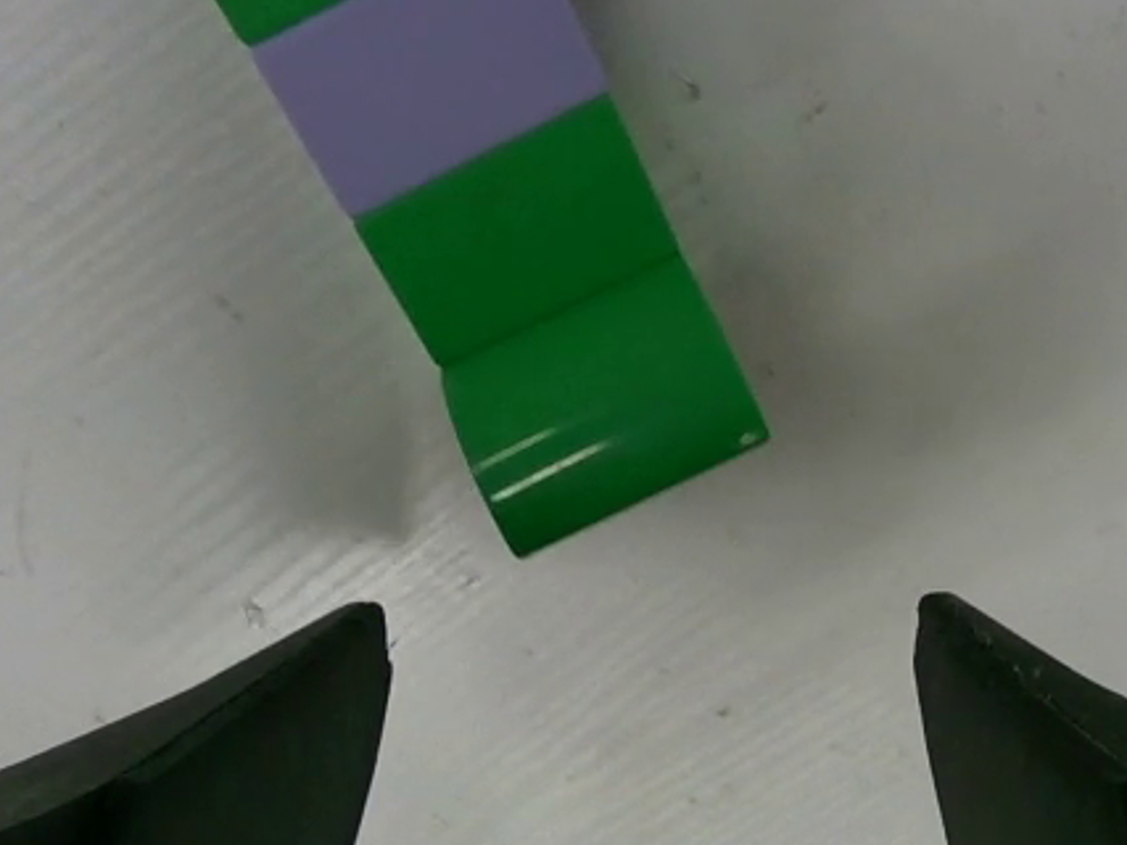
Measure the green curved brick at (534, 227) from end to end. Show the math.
Actual size ≈ 3.0 cm
Endpoints: (400, 294), (641, 174)
Apparent size = sqrt((641 - 400)^2 + (294 - 174)^2) = 269 px
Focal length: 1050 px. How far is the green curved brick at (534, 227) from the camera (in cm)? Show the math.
Distance = focal length * actual size / apparent size = 1050 * 3.0 / 269 = 11.7 cm
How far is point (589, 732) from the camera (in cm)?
19.1
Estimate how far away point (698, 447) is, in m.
0.12
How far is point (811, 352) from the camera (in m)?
0.17
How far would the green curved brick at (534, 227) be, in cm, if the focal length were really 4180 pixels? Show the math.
Distance = focal length * actual size / apparent size = 4180 * 3.0 / 269 = 46.6 cm
